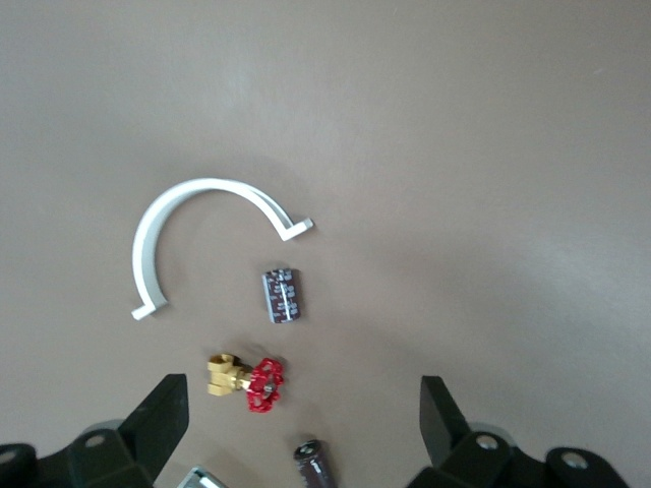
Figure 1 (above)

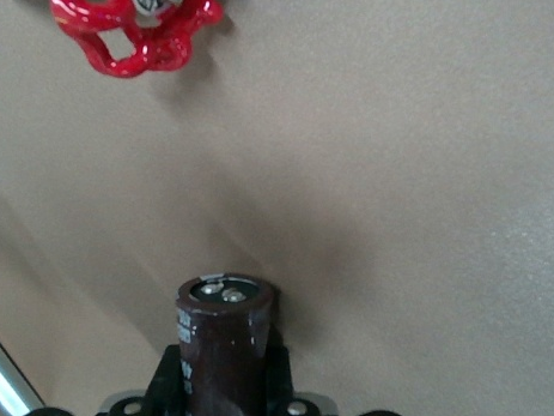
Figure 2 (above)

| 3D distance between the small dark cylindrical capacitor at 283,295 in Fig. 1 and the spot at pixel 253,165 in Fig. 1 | 12.6 cm |
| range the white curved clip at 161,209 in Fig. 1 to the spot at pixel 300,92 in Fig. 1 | 17.1 cm |
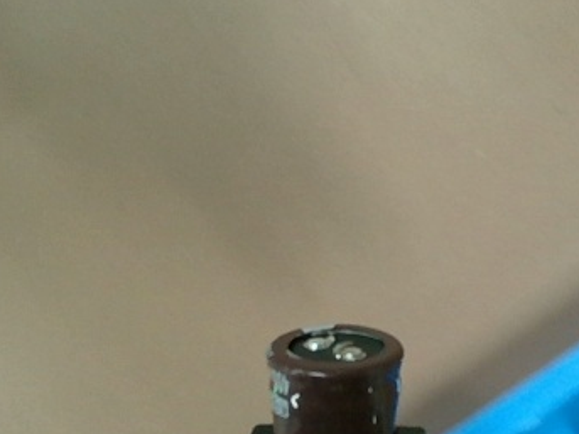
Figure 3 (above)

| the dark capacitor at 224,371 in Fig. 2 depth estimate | 13.3 cm |
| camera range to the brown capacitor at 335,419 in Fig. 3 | 13.0 cm |
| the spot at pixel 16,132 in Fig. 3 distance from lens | 36.8 cm |
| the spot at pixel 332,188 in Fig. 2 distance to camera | 14.3 cm |
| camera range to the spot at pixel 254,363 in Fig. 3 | 33.2 cm |
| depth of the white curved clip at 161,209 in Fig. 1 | 37.3 cm |
